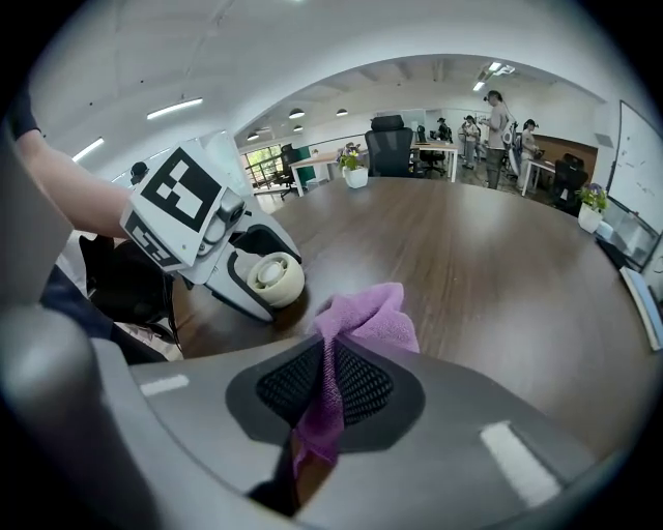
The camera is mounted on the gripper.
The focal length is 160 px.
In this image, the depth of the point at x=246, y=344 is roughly 167 mm.
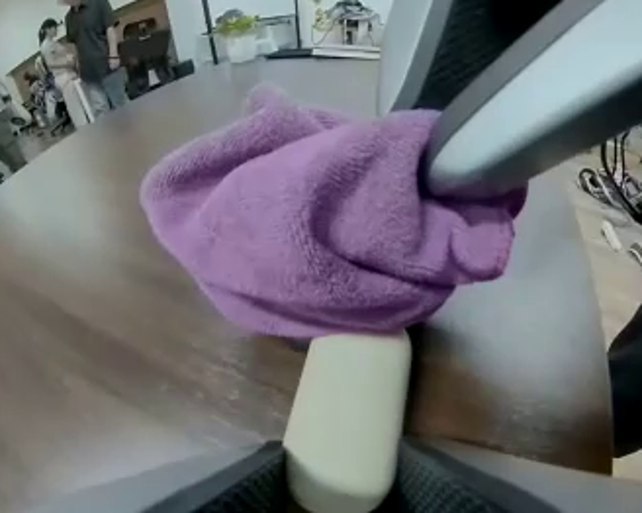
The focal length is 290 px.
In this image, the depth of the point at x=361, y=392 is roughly 90 mm.
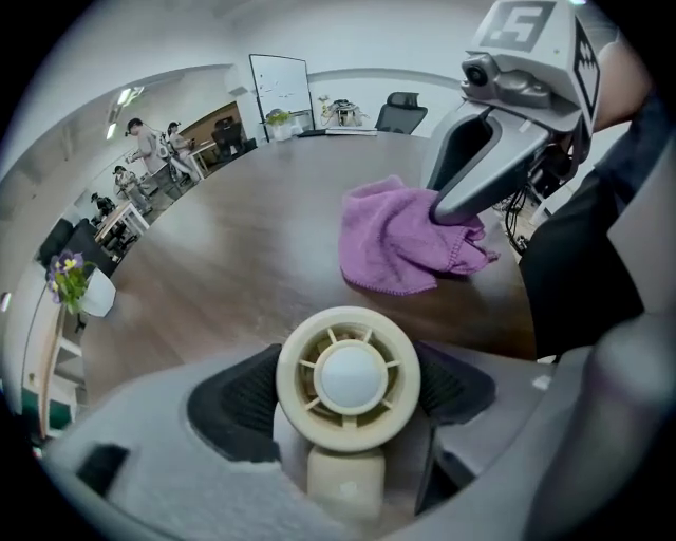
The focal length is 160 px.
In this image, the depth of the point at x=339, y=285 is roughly 148 mm.
